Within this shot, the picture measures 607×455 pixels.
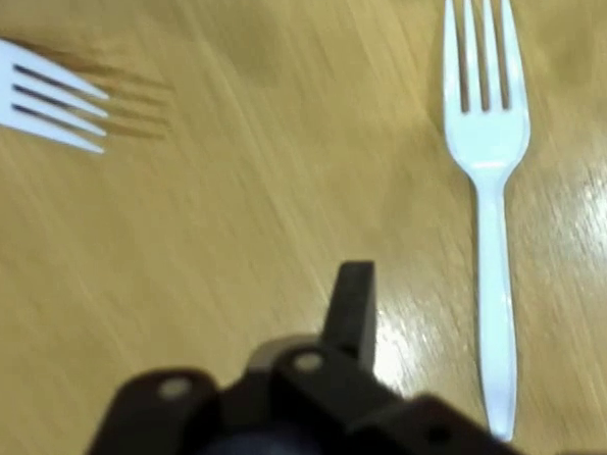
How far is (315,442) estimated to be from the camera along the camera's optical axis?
0.356ft

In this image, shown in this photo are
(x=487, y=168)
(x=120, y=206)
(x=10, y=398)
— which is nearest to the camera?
(x=487, y=168)

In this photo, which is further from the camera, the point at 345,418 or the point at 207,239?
the point at 207,239

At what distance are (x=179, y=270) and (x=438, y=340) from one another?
0.294ft

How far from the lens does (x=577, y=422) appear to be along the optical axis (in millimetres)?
264

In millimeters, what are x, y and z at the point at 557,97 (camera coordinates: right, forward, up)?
(77, 218, 40)

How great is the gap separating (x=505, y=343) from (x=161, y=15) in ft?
0.49

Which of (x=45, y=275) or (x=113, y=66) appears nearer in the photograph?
(x=113, y=66)

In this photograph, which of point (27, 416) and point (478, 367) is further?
point (27, 416)

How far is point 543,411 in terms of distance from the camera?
0.865ft

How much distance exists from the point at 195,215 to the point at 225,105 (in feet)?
0.12

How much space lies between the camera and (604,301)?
9.58 inches

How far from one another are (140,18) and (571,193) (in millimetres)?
140

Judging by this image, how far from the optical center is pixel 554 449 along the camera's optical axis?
0.27m

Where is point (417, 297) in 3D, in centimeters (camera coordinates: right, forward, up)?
(3.9, 25.0, -2.4)

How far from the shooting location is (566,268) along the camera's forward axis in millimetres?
240

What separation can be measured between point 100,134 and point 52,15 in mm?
36

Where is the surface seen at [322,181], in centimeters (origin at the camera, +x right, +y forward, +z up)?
(0.6, 23.7, 1.5)

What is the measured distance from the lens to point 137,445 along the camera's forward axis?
0.10m

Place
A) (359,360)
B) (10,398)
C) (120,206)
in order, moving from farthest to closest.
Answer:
(10,398), (120,206), (359,360)

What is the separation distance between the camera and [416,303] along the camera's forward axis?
9.90 inches

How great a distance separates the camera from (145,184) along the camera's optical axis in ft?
0.80

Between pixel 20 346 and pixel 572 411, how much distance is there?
0.19 m
